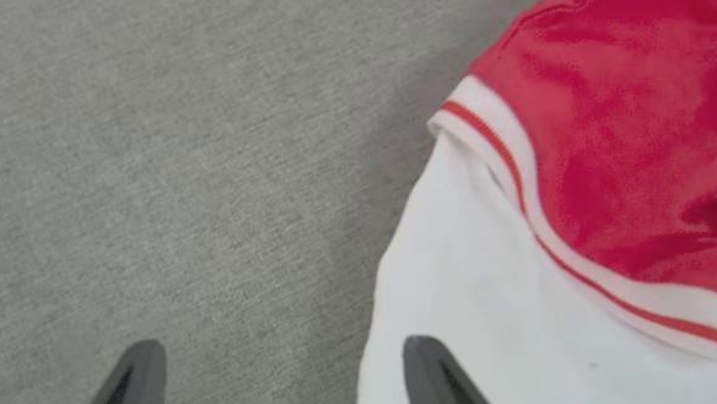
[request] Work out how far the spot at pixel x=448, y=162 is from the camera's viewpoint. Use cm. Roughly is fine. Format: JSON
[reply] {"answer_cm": 20}
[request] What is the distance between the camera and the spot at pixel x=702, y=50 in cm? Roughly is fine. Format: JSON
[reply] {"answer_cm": 21}
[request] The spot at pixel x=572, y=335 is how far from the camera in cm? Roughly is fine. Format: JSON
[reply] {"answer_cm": 18}
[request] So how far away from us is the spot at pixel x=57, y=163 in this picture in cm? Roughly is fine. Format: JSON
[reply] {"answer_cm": 21}
